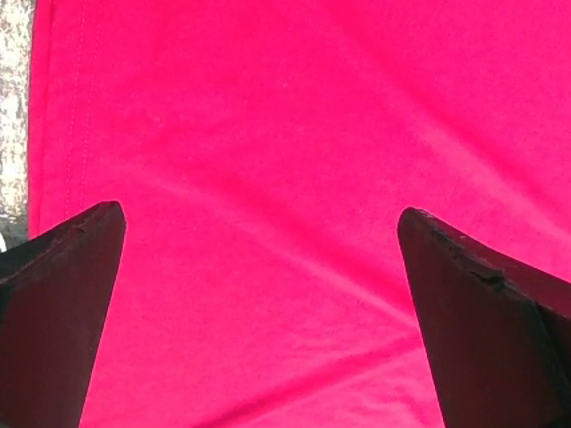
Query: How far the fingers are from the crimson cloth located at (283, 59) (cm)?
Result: Approximately 12.9 cm.
